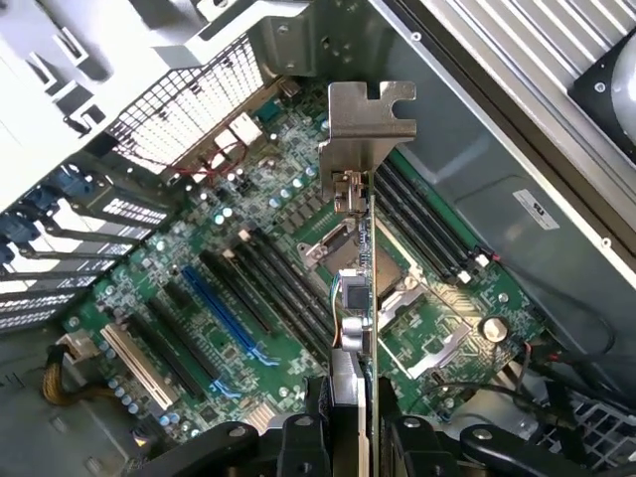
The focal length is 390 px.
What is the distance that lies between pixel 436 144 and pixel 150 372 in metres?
0.292

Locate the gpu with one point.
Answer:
(360, 298)

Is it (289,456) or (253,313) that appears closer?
(289,456)

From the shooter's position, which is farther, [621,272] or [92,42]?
[92,42]

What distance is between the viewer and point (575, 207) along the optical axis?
18.9cm

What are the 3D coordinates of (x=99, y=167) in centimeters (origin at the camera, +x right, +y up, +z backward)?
(-13.3, 4.6, -23.8)

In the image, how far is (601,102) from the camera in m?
0.359

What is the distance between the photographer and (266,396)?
33.4 cm

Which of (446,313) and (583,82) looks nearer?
(446,313)

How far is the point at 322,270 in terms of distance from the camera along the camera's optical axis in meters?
0.338

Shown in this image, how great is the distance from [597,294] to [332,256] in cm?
18.9

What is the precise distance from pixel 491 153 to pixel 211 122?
0.202 meters

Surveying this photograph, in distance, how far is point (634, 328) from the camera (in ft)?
0.733

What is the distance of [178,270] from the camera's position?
34.3cm

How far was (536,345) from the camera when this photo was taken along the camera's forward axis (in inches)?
13.10

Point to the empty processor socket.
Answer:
[343,244]

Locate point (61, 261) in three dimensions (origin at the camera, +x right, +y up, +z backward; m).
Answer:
(-0.179, -0.013, -0.271)

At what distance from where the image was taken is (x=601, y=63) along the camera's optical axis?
36.0 centimetres

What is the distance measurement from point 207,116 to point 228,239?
4.15 inches

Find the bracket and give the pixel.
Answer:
(362, 128)
